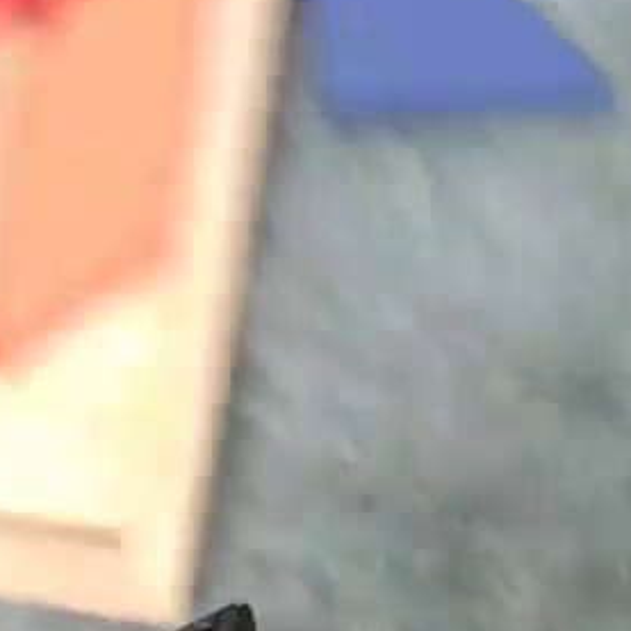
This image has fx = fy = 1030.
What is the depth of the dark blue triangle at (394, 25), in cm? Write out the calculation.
True size ≈ 4.3 cm
Endpoints: (304, 25), (556, 25)
Size in pixels = 556 − 304 = 252 px
Distance = focal length × true size / size in pixels = 1030 × 4.3 / 252 = 17.6 cm
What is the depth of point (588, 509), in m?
0.184
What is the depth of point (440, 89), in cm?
17.4
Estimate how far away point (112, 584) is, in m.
0.170
